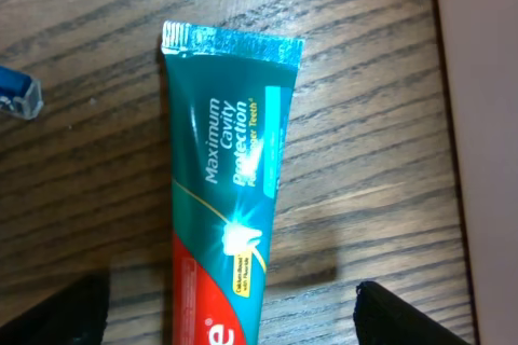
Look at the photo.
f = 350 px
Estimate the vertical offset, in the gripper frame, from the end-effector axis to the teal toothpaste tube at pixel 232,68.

up 5.7cm

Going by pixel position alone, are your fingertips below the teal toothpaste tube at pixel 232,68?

yes

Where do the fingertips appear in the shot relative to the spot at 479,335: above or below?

above

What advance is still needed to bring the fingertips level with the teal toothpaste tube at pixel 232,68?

about 1.6cm

